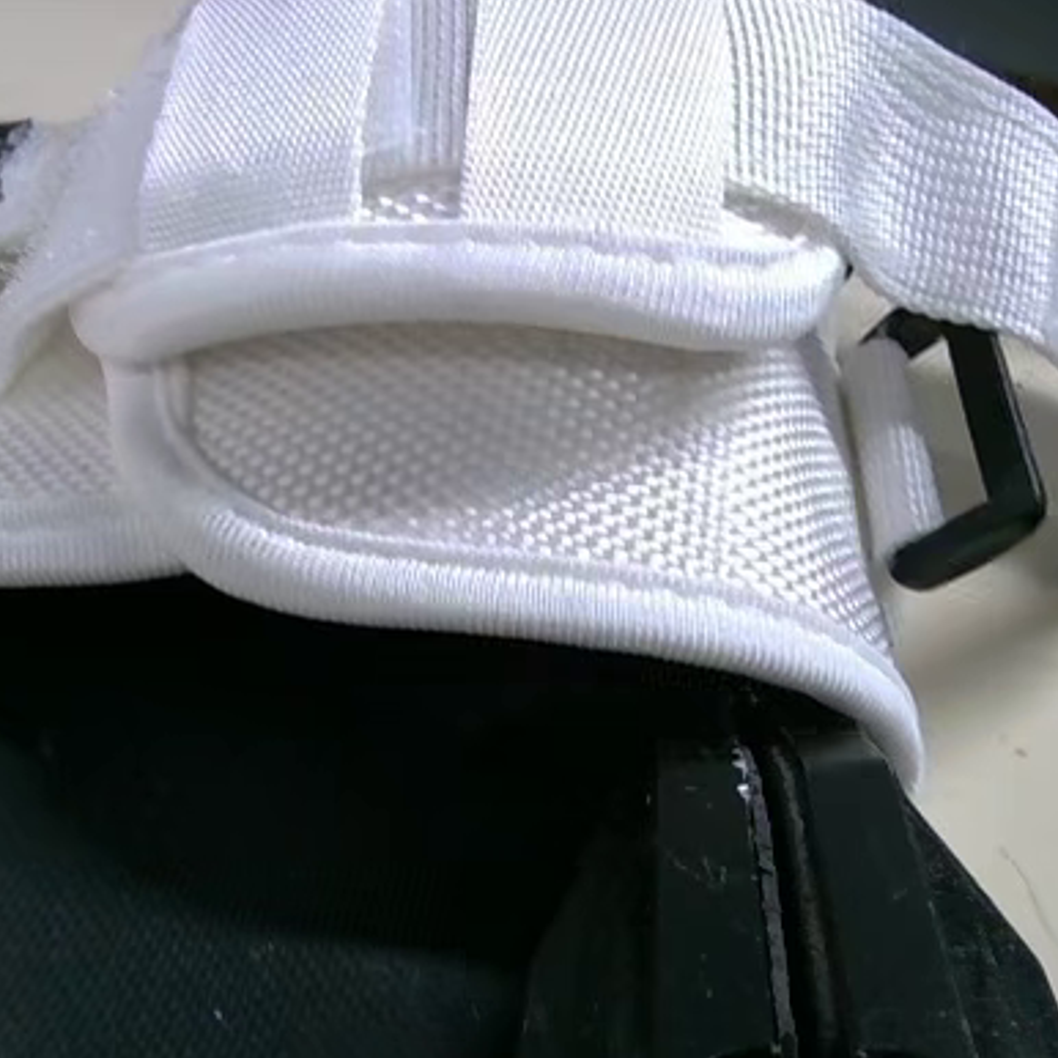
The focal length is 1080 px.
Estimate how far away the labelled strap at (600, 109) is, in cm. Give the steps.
Physical size ≈ 2.2 cm
Opposite edges: (470, 103), (727, 115)
Size in the image = sqrt((727 - 470)^2 + (115 - 103)^2) = 257 px
Distance from the camera = focal length * physical size / size in the image = 1080 * 2.2 / 257 = 9.2 cm
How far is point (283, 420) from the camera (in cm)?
8.0
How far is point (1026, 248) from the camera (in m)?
0.113
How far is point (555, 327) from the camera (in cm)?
8.3
